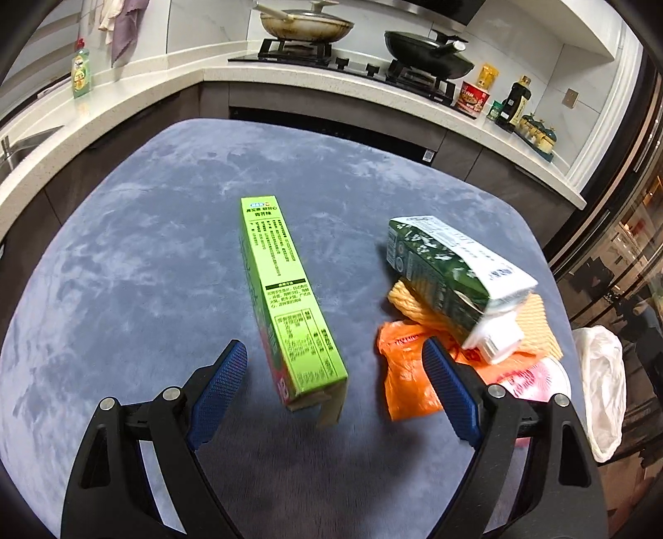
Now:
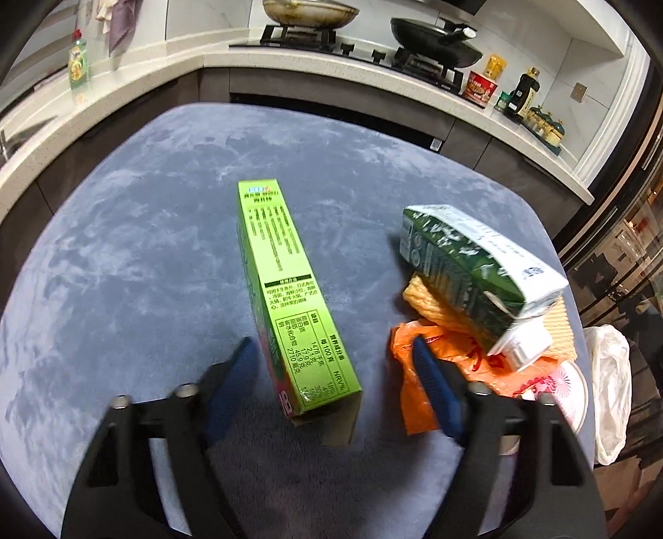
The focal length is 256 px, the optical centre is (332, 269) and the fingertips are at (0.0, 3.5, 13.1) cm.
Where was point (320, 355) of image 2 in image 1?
[312, 346]
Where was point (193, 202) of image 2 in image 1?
[198, 215]
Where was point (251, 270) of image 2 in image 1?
[253, 275]
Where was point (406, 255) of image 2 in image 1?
[392, 262]
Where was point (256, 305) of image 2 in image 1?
[257, 306]
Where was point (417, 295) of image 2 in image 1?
[400, 297]
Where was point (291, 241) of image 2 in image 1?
[288, 251]
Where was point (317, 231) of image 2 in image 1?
[312, 242]
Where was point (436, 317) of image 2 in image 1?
[418, 317]
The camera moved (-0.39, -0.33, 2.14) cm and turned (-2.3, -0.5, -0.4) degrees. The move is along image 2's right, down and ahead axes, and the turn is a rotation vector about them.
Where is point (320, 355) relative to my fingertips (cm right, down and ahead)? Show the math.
Match in image 1: (312, 346)
Lens distortion: small
Without the rotation = (312, 346) rotated by (2.3, 0.5, 0.4) degrees = (314, 335)
Parallax in y = 335 - 355 = -20 px
Pixels from centre = 335 - 269 = 66 px
Depth = (focal length * move down - pixels from centre * move ahead) / parallax = (256 * (-0.33) - 66 * 2.14) / (-20) = (-84.48 - 141.24) / (-20) = -225.72 / (-20) = 11.3 cm
Right of the camera = (x - centre x) * depth / focal length = (320 - 332) * 11.3 / 256 = -0.5 cm
Down from the camera = (y - centre y) * depth / focal length = (355 - 269) * 11.3 / 256 = 3.8 cm
From the fingertips = (right, down, depth) - fingertips = (-0.5, 3.8, 11.3) - (0.0, 3.5, 13.1) = (-0.5, 0.3, -1.8) cm
If I closed now, would that point be between the fingertips? yes
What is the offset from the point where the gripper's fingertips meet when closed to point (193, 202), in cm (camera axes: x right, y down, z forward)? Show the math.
Match in image 1: (198, 215)
Lens distortion: too large to triangulate
Depth: about 19.2 cm
Right of the camera: about -12.0 cm
Down from the camera: about -5.8 cm
From the fingertips = (right, down, depth) - fingertips = (-12.0, -5.8, 19.2) - (0.0, 3.5, 13.1) = (-12.0, -9.3, 6.1) cm
If I closed now, would that point be between the fingertips? no
